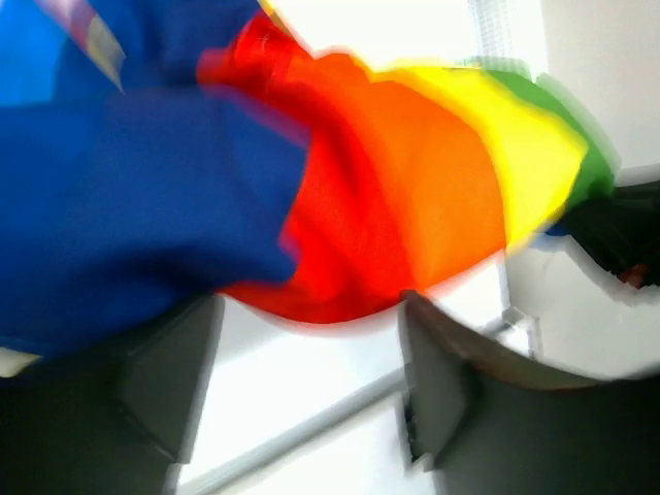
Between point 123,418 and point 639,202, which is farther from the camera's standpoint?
point 639,202

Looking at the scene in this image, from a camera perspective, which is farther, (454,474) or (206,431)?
(206,431)

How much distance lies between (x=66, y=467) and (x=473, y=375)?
70 mm

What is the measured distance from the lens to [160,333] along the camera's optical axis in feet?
0.32

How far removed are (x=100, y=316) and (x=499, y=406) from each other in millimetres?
97

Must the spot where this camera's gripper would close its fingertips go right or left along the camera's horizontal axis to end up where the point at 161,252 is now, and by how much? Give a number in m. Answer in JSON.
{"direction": "left", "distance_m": 0.036}

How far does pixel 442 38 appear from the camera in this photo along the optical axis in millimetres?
693

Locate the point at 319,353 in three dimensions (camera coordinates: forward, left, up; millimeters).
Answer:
(555, 5, -138)

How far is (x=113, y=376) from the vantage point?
0.07m

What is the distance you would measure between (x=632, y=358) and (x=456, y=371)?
83.8cm

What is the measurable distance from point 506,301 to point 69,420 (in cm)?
88.3

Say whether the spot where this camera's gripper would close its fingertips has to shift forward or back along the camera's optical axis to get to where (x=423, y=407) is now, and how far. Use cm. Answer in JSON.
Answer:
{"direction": "back", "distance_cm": 4.1}

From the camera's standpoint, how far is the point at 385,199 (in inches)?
5.32

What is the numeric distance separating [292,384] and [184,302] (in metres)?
0.44

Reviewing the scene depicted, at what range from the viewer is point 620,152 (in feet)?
2.13

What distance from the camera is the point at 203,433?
0.46 meters

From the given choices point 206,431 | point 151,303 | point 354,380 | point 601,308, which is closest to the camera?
point 151,303

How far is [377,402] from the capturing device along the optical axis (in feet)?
2.03

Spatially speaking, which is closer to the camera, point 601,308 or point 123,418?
point 123,418

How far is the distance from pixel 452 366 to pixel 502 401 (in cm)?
2.3

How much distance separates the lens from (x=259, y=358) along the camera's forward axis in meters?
0.50

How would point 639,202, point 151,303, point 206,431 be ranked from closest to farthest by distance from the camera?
point 151,303 → point 639,202 → point 206,431

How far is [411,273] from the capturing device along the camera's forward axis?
0.14 metres

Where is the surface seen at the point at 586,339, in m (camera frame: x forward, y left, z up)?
(0.767, -0.504, -0.166)

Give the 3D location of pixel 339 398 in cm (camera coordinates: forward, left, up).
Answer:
(57.7, -2.4, -20.8)

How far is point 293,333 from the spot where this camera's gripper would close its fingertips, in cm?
39.1

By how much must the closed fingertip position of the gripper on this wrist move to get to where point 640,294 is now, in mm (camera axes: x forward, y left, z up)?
(125, -223, -12)
